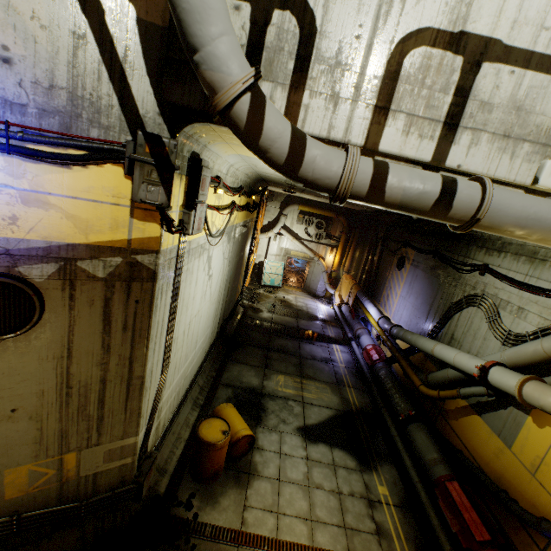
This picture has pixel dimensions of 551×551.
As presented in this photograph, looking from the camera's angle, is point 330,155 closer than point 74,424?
Yes

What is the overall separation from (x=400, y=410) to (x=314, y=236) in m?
13.8

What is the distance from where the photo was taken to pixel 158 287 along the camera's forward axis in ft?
13.9

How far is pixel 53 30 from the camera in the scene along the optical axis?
2.75m

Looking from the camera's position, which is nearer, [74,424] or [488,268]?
[74,424]

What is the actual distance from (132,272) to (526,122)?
5.29 meters

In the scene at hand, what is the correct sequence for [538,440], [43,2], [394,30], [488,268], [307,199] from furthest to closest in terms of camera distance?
1. [307,199]
2. [488,268]
3. [538,440]
4. [394,30]
5. [43,2]

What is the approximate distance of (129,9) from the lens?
299cm

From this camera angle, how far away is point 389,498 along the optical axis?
6.94 m

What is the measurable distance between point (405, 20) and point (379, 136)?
1192 millimetres

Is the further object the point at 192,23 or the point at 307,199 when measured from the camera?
the point at 307,199

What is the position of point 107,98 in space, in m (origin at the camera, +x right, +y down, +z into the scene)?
(-1.90, -2.00, 3.13)

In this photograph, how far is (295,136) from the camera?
287 centimetres

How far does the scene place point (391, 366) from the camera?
12.4 m

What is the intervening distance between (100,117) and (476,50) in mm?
4322

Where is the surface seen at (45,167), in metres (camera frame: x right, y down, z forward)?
(-2.53, -1.19, 3.05)

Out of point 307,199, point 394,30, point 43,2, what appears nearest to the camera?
point 43,2

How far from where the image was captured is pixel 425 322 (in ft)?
37.1

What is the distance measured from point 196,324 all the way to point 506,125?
6.85 m

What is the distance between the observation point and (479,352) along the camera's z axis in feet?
27.1

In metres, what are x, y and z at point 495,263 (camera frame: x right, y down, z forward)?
(6.67, -0.36, 8.39)

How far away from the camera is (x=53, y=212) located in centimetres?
321

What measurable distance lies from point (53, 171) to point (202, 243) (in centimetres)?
310
